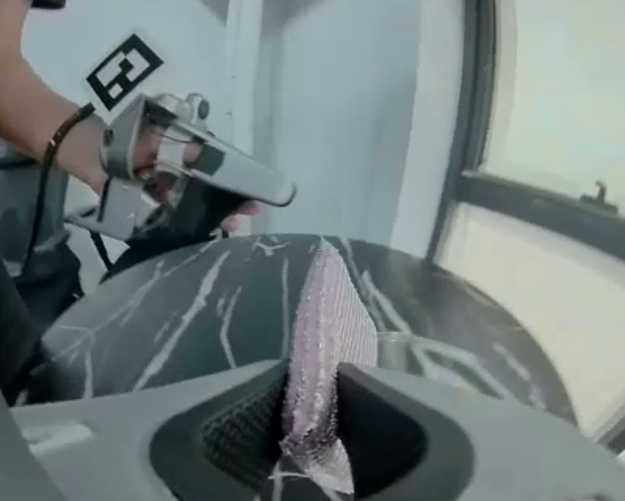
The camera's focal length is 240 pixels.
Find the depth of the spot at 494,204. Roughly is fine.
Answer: 24 in.
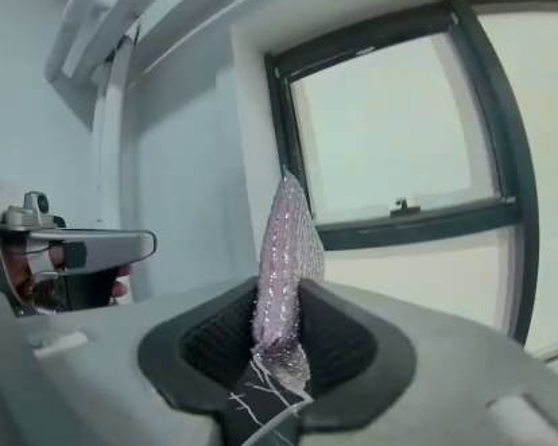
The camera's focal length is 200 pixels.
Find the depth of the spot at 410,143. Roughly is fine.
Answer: 27 in.
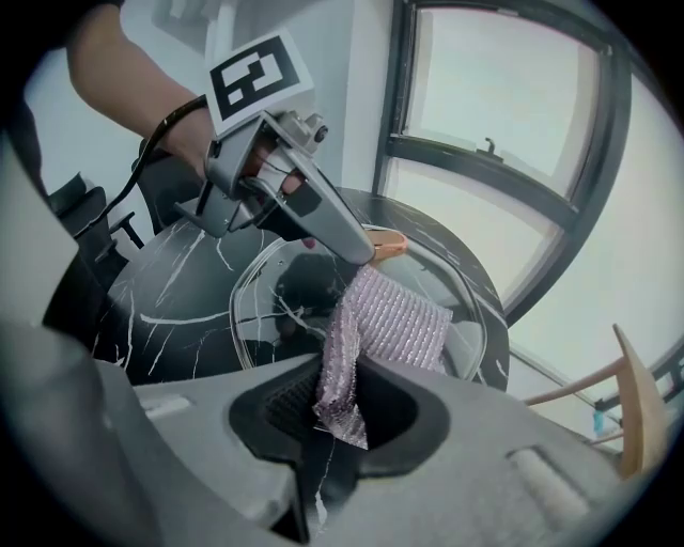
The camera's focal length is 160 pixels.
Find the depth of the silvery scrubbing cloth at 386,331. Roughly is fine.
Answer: 5 in.
